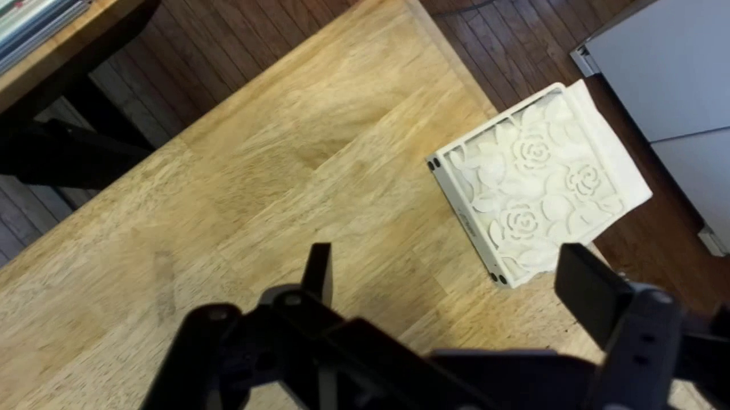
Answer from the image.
The picture puts the countertop @ column 296, row 165 at a depth of 42.4 centimeters.
Comparing the paper towel holder @ column 528, row 188 with the surface at column 690, row 216, the nearer to the camera is the paper towel holder @ column 528, row 188.
The paper towel holder @ column 528, row 188 lies at a distance from the countertop @ column 296, row 165 of about 23.5 centimeters.
Measured from the camera, the closer of the surface at column 501, row 257 and the surface at column 705, row 231 is the surface at column 501, row 257.
The picture puts the surface at column 165, row 310 at a depth of 40.9 centimeters.
Taking the surface at column 416, row 278 as the reference, the surface at column 125, row 89 is farther away by 83.6 centimeters.
Relative to the camera, the surface at column 536, row 162 sits at a depth of 42.1 centimeters.
